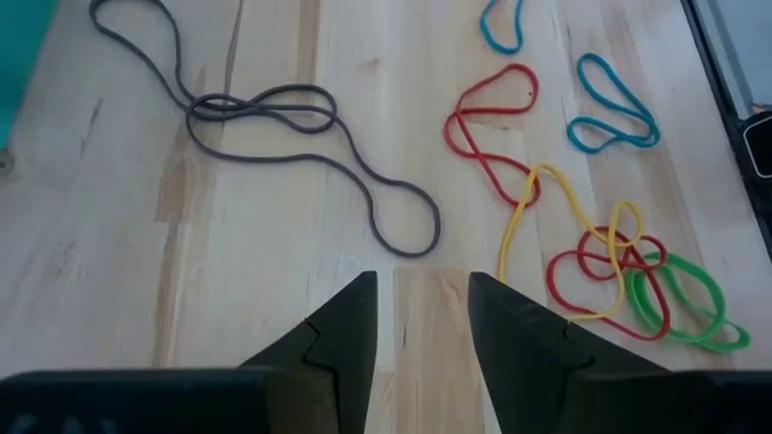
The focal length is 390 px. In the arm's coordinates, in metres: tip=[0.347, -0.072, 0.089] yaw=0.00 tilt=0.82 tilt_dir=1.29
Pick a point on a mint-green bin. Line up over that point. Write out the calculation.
Mint-green bin: at (22, 28)
Going straight down, the gripper lands at: (362, 332)
Offset right in the picture ≈ -0.161 m
Offset up in the picture ≈ 0.119 m
Picture right, in the arm's axes = (cos(yaw), sin(yaw)) = (cos(0.00), sin(0.00)) = (1.000, 0.000)
Picture up, in the arm's axes = (-sin(yaw), cos(yaw)) = (0.000, 1.000)
Move = offset right × picture right + offset up × picture up = -0.161 × (1.000, 0.000) + 0.119 × (0.000, 1.000) = (-0.161, 0.119) m
New position = tip + move = (0.347, -0.072) + (-0.161, 0.119) = (0.186, 0.047) m
Distance to move = √((-0.161)² + 0.119²) = 0.200 m
Lined up before moving (within 0.02 m)? 0.200 ≥ 0.02, so no
